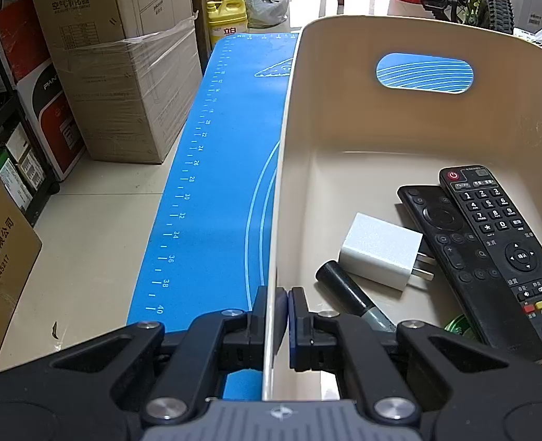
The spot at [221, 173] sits 32.2 cm from the camera.
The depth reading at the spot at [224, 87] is 41.1 cm.
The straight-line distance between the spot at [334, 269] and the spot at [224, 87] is 26.8 cm.
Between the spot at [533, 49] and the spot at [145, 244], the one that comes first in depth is the spot at [533, 49].
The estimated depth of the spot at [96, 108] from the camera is 91.2 cm.
